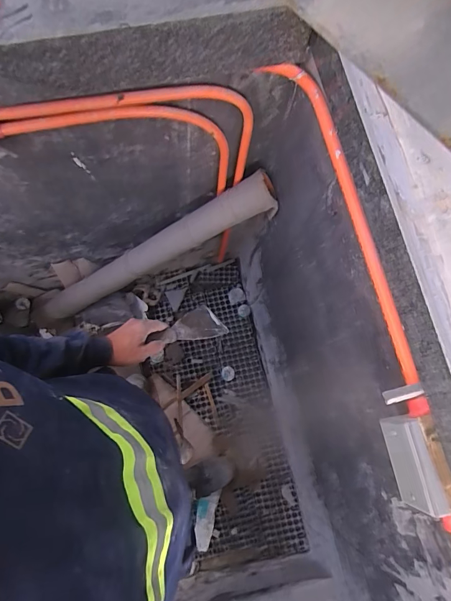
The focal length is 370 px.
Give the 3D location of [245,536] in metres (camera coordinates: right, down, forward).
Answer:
(0.072, 0.894, 1.376)

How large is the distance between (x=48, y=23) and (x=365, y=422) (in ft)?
2.76

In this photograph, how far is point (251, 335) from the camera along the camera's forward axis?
1627mm

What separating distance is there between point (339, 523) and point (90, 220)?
1.11m

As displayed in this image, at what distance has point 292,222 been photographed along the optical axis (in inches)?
38.66

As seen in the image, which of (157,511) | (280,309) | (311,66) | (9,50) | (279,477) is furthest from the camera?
(279,477)

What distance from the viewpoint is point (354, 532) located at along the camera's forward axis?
914 mm

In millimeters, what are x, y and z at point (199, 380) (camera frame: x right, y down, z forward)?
(-113, 336, 1540)

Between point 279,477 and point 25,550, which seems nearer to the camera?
point 25,550

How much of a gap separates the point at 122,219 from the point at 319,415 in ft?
2.66

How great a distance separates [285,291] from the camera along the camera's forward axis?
1.15 meters

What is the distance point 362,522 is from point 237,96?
949 mm

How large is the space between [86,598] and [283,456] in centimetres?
134.1

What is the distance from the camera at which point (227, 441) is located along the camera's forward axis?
56.37 inches

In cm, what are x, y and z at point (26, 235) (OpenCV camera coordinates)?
(-58.9, -18.8, 107.0)

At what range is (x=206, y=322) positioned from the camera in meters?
0.75

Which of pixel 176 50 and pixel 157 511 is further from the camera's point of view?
pixel 176 50

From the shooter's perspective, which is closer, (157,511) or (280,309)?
(157,511)

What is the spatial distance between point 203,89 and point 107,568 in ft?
2.51

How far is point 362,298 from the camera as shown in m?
0.68

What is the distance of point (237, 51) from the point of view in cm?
66.0

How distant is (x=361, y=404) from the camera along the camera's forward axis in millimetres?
747

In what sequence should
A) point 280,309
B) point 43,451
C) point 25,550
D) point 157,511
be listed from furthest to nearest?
point 280,309
point 157,511
point 43,451
point 25,550
